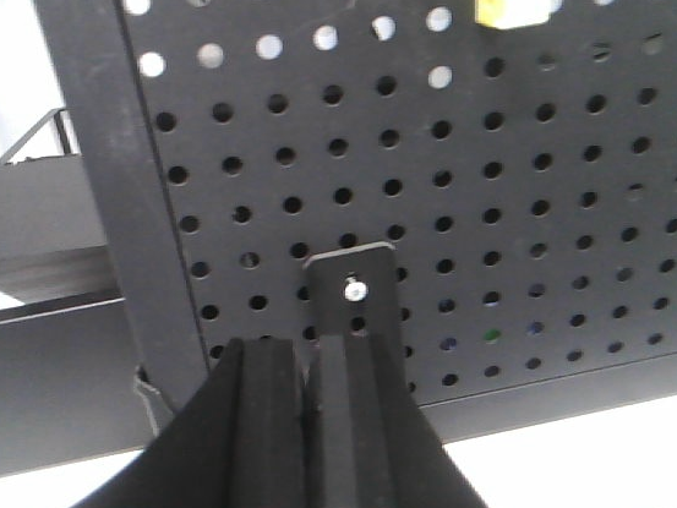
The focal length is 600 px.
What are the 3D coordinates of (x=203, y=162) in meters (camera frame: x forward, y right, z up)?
(0.171, -0.039, 0.027)

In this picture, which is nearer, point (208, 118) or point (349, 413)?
point (349, 413)

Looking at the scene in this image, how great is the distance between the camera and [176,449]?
0.075m

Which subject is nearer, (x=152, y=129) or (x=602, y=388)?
(x=152, y=129)

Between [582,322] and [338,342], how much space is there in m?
0.148

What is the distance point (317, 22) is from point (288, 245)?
67 millimetres

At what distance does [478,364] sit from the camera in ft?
0.735

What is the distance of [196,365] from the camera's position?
0.202 metres

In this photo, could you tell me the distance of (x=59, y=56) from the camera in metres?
0.151

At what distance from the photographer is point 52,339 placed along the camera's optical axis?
22.2 centimetres

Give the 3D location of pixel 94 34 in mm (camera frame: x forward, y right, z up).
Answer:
(150, -63, 56)

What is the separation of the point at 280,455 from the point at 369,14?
12.4 centimetres

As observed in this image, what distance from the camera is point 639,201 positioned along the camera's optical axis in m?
0.204

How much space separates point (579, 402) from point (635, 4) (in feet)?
0.474

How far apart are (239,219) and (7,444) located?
14.5cm

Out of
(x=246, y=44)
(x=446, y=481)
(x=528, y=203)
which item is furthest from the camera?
(x=528, y=203)

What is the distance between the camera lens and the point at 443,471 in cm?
7.4

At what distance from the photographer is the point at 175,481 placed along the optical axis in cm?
6.8

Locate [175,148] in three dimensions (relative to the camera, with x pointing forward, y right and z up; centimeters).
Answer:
(16.8, -4.6, 3.0)

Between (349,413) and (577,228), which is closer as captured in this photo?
(349,413)

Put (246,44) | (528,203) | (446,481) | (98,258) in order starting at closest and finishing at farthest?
(446,481)
(246,44)
(528,203)
(98,258)

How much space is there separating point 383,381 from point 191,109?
0.102 meters

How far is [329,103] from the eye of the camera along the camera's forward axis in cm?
17.3
